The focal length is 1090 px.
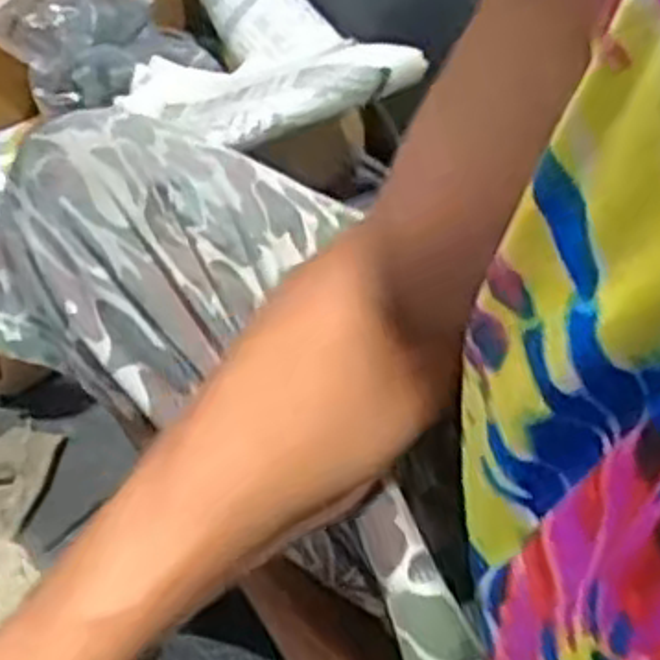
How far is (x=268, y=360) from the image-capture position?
0.423 metres

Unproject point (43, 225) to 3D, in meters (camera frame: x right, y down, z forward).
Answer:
(-0.144, -0.052, 0.538)

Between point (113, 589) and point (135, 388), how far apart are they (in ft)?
0.552

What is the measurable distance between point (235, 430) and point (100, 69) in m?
0.682

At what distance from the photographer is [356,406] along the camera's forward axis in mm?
427

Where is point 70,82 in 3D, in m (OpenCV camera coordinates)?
(-0.242, -0.231, 0.999)

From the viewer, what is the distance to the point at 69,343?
22.54 inches

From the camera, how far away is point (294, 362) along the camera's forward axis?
0.419 metres

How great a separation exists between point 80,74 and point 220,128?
0.582 ft

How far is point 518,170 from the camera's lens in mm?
332

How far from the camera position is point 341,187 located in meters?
1.172

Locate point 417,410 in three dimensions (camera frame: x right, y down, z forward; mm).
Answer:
(34, 32, 442)

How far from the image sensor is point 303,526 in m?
0.436

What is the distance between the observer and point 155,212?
53.6 cm

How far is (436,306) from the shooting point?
1.424 feet

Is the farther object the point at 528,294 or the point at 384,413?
the point at 384,413

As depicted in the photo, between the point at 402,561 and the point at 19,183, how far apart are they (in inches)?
10.43

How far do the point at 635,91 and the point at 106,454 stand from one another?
0.704 m

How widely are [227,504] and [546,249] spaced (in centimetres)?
16.6
